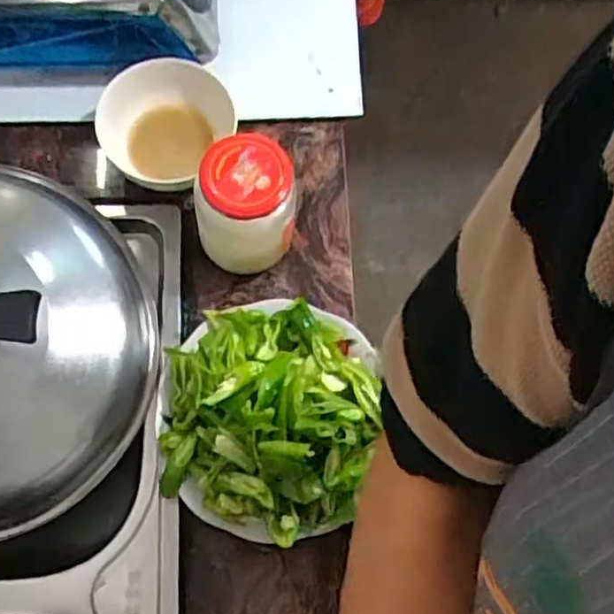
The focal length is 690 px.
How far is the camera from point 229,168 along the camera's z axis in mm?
545

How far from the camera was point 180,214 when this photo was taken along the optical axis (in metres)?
0.651

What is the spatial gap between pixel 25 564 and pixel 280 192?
47.1 cm

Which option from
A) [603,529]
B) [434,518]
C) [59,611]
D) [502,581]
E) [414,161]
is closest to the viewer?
[603,529]

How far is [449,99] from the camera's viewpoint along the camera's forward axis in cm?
166.5

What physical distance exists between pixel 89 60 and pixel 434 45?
1091 mm

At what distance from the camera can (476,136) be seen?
172.9cm

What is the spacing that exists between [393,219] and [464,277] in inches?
56.21

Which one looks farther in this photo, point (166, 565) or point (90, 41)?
point (90, 41)

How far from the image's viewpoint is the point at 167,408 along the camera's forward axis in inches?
22.00

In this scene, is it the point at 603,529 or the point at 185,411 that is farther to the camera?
the point at 185,411

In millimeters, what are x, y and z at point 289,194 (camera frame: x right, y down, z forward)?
(-16, -86, 557)

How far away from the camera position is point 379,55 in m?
1.565

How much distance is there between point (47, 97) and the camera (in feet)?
2.347

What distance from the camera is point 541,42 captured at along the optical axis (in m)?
1.688

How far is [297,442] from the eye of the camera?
513 millimetres

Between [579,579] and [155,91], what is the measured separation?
564 mm

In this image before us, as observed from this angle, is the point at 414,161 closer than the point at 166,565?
No

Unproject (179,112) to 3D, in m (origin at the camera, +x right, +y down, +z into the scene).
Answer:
(-0.123, -0.179, 0.663)

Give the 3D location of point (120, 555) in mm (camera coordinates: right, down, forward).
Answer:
(-158, 211, 552)

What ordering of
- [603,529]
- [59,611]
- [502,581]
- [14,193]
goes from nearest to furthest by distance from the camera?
[603,529] → [502,581] → [59,611] → [14,193]

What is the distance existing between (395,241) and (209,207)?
1.218 metres

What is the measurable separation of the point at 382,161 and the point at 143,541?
4.118 feet
